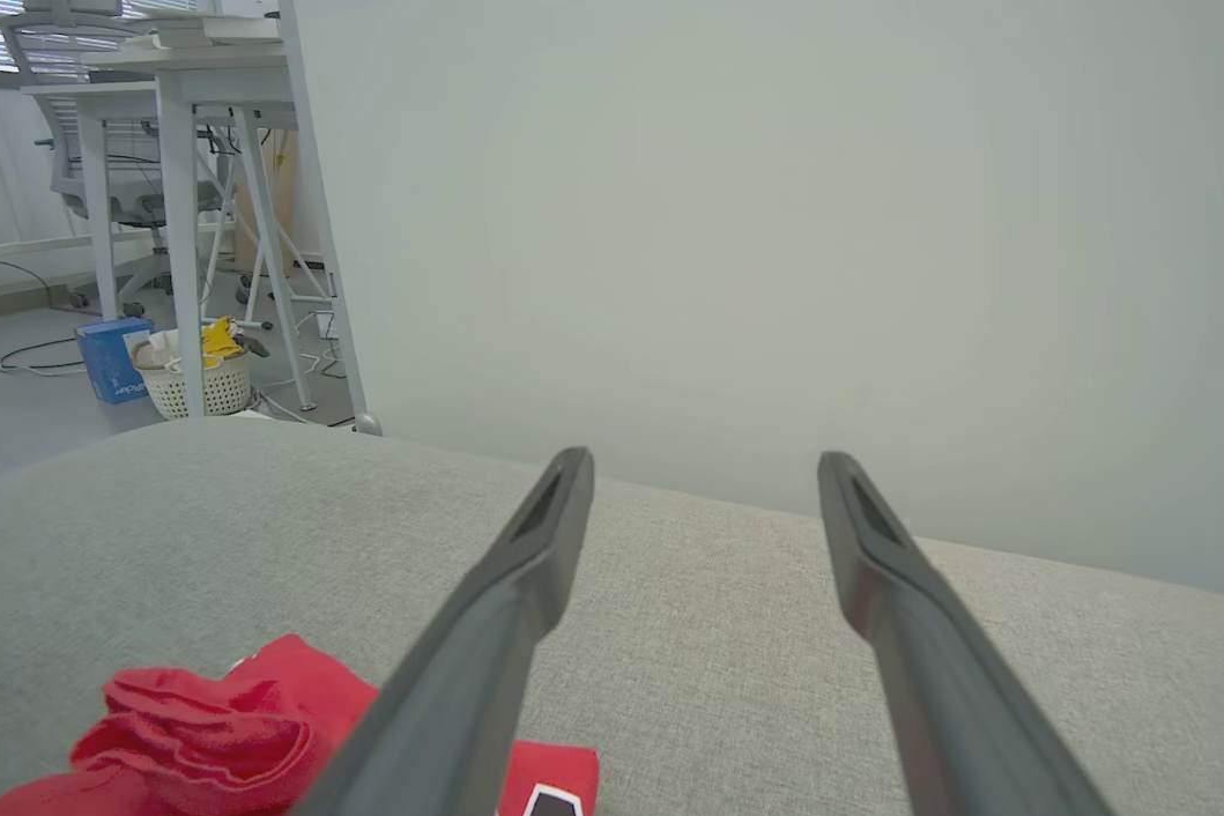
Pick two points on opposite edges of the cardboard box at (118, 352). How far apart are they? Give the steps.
True span ≈ 22.6 cm
Opposite edges: (112, 322), (128, 400)
Apparent span = √((128 − 112)² + (400 − 322)²) = 80 px
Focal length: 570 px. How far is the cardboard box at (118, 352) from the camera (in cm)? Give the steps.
Distance from the camera = focal length × true span / apparent span = 570 × 22.6 / 80 = 161.0 cm
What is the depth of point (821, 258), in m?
0.582
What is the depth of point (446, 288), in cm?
75.3
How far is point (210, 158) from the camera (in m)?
2.420
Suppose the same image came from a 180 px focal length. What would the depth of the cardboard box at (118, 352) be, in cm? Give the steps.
Distance from the camera = focal length × true span / apparent span = 180 × 22.6 / 80 = 50.9 cm
